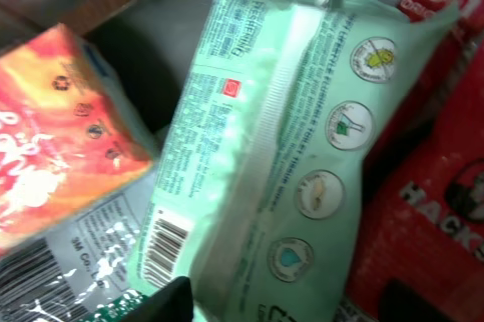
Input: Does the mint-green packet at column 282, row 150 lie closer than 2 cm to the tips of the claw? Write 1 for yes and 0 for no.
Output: 0
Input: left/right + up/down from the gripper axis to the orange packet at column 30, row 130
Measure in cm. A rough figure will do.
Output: The sideways and vertical offset from the gripper's axis to the orange packet at column 30, row 130 is 8 cm left and 4 cm up.
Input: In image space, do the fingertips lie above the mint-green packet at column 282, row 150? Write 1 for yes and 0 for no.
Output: 0.
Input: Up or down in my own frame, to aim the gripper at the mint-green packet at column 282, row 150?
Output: In the gripper frame, the vertical direction toward the mint-green packet at column 282, row 150 is up.
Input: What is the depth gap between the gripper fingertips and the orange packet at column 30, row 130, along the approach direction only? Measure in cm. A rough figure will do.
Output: About 2 cm.
